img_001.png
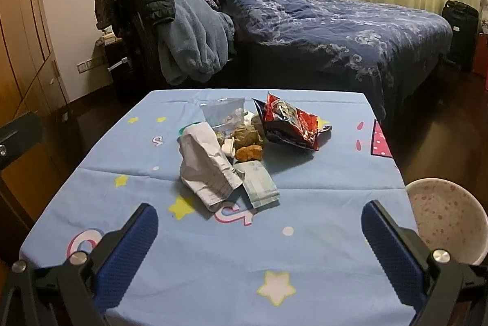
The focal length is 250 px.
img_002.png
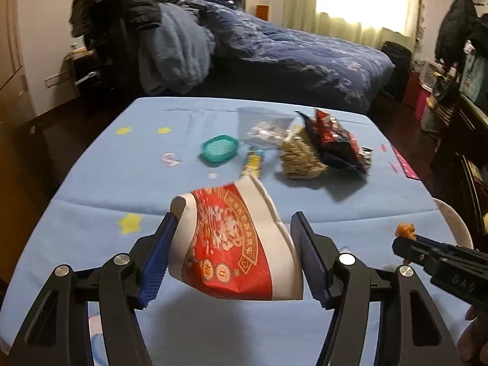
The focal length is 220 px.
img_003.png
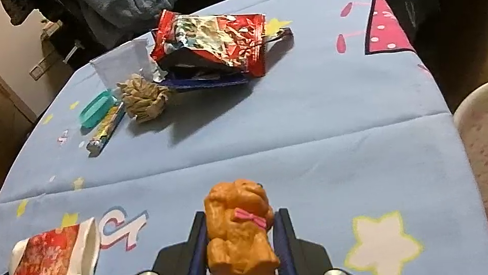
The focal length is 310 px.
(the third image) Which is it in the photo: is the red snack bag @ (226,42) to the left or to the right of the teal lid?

Right

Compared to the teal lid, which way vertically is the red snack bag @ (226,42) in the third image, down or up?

Up

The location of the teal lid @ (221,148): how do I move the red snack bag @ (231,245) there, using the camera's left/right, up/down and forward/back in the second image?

1.5 cm left, 5.5 cm up, 21.5 cm forward

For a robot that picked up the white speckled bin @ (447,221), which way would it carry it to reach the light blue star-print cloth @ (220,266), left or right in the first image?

Left

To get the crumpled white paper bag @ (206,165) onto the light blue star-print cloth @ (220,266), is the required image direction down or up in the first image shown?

Down

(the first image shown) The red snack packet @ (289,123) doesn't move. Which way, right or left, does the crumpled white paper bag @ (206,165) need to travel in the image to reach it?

Right

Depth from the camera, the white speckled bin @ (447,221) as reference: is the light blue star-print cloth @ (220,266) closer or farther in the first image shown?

Closer

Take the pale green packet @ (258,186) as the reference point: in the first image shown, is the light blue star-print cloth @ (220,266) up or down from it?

Down

